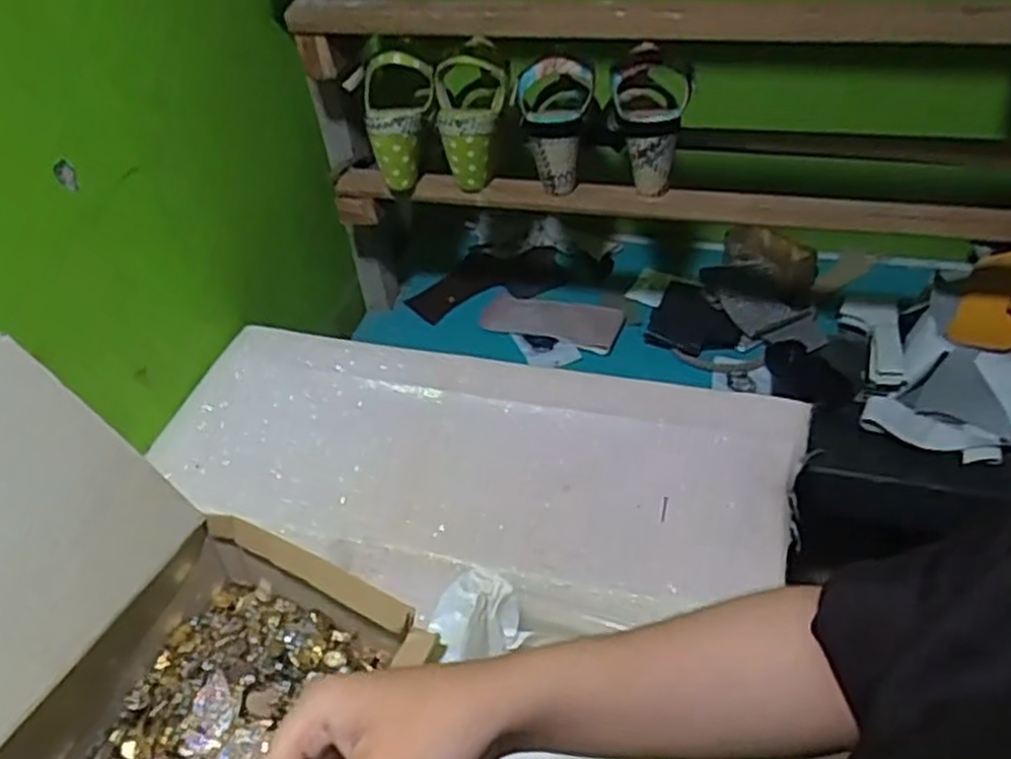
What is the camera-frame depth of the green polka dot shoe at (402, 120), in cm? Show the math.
Edge pixels: (398, 50), (398, 195)
Actual size across the line of sight: about 15.7 cm
Size in the image = 195 - 50 = 145 px
Focal length: about 800 px
Distance = focal length * actual size / size in the image = 800 * 15.7 / 145 = 86.6 cm
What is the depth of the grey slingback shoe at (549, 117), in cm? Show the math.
Edge pixels: (572, 57), (546, 191)
Actual size across the line of sight: about 14.4 cm
Size in the image = sqrt((572 - 546)^2 + (191 - 57)^2) = 136 px
Distance = focal length * actual size / size in the image = 800 * 14.4 / 136 = 84.7 cm
